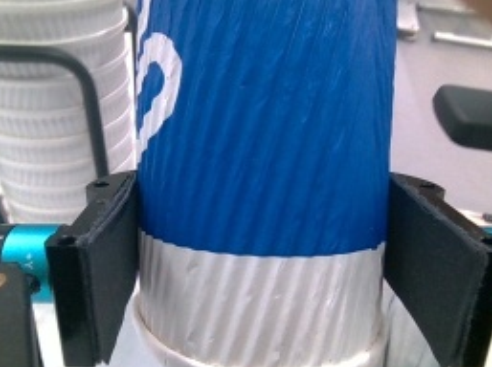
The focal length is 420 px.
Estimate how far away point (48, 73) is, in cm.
16.8
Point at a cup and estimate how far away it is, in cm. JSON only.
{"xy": [267, 159], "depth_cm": 6.7}
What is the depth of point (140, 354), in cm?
20.4
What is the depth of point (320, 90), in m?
0.065
